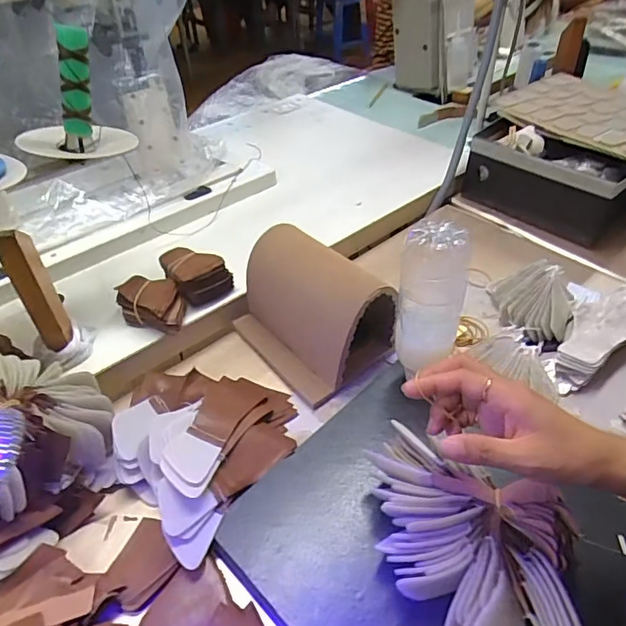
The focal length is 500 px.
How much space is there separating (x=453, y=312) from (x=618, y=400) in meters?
0.265

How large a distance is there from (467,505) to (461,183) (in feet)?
2.116

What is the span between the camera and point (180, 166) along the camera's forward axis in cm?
89.0

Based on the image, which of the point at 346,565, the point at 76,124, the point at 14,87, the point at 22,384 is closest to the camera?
the point at 346,565

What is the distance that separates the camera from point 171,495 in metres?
0.455

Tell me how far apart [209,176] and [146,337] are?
0.380 meters

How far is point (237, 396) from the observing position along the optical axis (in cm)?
58.1

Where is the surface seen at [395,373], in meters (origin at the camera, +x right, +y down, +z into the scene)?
(0.098, 0.071, 0.599)

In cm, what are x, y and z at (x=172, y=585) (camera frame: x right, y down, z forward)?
(-12.2, 23.6, 43.6)

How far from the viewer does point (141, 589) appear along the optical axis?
0.442 m

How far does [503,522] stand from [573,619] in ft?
0.247

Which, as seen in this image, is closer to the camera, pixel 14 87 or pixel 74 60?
pixel 74 60

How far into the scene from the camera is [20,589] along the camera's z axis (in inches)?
16.78

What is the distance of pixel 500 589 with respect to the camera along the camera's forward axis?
14.55 inches

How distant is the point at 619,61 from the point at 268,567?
149.6cm

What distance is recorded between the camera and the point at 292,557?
44.5cm

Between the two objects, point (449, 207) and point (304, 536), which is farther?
point (449, 207)

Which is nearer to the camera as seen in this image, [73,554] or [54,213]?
[73,554]

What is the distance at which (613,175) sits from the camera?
801 millimetres

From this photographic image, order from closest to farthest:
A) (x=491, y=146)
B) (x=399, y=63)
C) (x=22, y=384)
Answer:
(x=22, y=384), (x=491, y=146), (x=399, y=63)

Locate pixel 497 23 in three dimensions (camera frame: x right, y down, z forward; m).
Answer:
(0.316, -0.495, 0.863)

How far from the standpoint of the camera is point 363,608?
1.359 feet

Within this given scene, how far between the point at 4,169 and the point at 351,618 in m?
0.540
